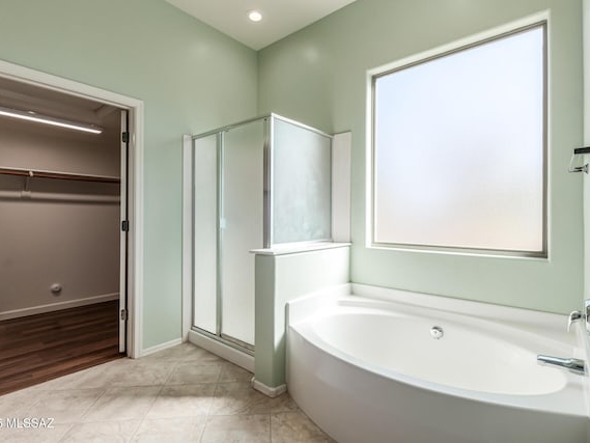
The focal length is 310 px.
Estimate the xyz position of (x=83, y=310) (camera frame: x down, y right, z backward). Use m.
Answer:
(1.14, -2.70, -3.94)

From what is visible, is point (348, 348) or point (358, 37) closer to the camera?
point (348, 348)

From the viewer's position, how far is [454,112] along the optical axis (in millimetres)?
2215

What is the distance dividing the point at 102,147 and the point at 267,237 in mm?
3582

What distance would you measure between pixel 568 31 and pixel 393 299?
1.95m

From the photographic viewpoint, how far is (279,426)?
1.69 metres

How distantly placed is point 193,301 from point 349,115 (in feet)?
7.32

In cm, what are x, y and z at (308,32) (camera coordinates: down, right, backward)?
(-184, 13, -300)

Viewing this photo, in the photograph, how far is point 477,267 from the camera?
2.03 meters

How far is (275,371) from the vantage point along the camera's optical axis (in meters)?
2.00

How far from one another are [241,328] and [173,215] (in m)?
1.17

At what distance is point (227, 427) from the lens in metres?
1.68

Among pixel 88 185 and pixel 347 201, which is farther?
pixel 88 185

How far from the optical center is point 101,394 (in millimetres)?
1999

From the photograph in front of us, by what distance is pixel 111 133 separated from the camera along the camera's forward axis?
4.28 m

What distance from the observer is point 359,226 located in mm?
2603

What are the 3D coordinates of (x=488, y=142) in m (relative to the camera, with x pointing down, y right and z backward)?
(-0.53, 1.30, -2.06)

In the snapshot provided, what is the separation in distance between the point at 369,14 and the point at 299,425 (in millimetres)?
3045

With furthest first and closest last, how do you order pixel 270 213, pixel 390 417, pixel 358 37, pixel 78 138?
1. pixel 78 138
2. pixel 358 37
3. pixel 270 213
4. pixel 390 417

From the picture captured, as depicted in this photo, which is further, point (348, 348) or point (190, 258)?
point (190, 258)

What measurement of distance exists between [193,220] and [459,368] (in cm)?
242

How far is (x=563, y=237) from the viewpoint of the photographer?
1.74 meters

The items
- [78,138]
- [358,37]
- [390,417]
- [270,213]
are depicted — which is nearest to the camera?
[390,417]
